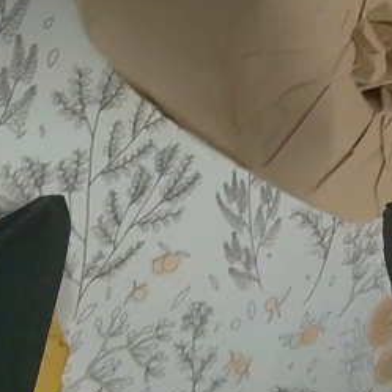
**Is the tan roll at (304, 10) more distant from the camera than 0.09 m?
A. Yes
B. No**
A. Yes

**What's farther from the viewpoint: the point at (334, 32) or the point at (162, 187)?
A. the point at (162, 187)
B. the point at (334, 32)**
A. the point at (162, 187)

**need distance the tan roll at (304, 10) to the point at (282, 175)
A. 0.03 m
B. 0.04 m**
B. 0.04 m

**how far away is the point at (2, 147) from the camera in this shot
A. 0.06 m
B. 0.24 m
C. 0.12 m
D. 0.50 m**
B. 0.24 m

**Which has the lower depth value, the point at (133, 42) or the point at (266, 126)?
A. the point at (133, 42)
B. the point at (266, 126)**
B. the point at (266, 126)

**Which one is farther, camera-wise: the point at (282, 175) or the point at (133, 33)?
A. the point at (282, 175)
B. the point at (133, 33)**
B. the point at (133, 33)

